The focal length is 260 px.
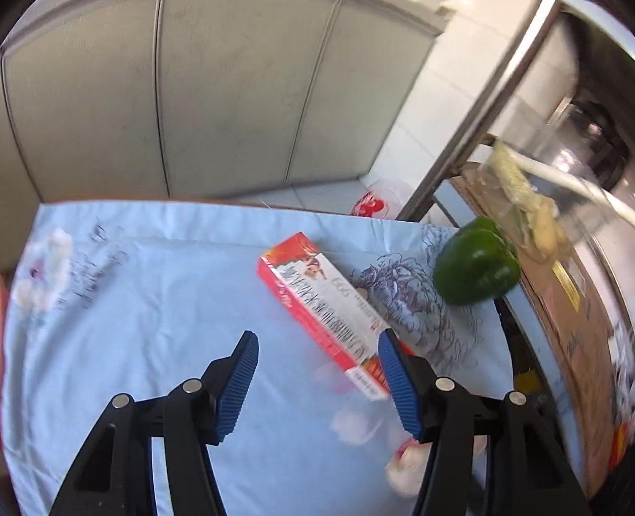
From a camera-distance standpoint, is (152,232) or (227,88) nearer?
(152,232)

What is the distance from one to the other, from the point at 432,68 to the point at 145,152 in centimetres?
89.0

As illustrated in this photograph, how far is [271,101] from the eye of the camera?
59.4 cm

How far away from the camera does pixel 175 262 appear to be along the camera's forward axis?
186mm

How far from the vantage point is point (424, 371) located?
80 millimetres

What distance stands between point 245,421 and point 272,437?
0.85 inches

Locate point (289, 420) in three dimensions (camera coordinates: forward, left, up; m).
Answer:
(0.152, 0.020, -0.110)

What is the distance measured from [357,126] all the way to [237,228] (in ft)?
2.465

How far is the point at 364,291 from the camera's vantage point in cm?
22.2

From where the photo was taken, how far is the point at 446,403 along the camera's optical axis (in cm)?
6.2

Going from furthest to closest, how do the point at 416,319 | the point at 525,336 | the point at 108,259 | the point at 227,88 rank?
the point at 227,88
the point at 525,336
the point at 416,319
the point at 108,259

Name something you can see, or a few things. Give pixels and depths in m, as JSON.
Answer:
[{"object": "box", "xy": [322, 308], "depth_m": 0.176}]

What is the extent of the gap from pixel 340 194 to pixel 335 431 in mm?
945

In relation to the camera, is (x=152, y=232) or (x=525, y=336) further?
(x=525, y=336)

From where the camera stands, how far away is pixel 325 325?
0.171 metres

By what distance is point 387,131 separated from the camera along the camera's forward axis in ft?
2.890

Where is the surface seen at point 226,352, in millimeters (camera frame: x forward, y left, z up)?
(166, 64, -65)

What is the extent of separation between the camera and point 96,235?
0.172 meters
